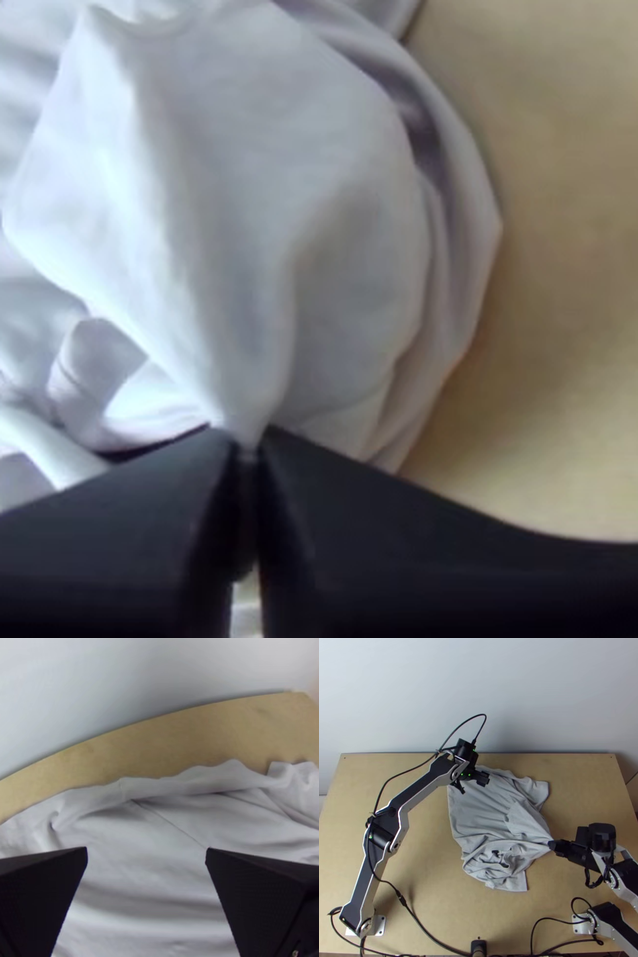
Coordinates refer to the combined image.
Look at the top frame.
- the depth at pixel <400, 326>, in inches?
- 5 in.
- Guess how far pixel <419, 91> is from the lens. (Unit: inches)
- 8 in.
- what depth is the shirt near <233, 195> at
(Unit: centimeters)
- 13 cm.
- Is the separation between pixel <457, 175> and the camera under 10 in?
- Yes.
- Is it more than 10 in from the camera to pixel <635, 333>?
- No.
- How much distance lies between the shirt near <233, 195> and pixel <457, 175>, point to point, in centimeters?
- 9 cm.
